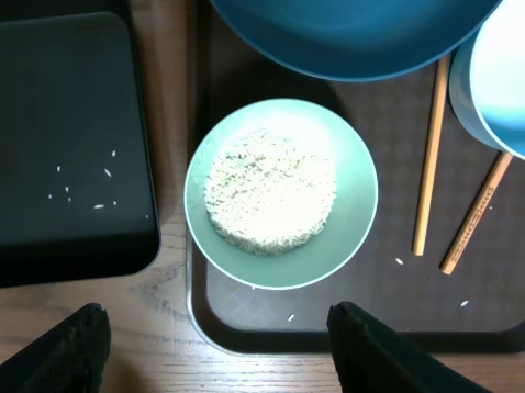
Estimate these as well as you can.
Moving the pale-green bowl located at [294, 118] toward the black tray located at [506, 277]: is that a move to the left or to the right in this view?
right

with the black tray located at [506, 277] as reference, is the large dark-blue bowl located at [350, 40] up or down in the image
up

which way does the large dark-blue bowl located at [350, 40] need to move to get to the black tray located at [506, 277]? left or right?
right

Relative to the photo, should the pale-green bowl located at [294, 118] be pushed down or up so it arrives at the black tray located at [506, 277]?
down

Is the pale-green bowl located at [294, 118] under 10in wide?
yes

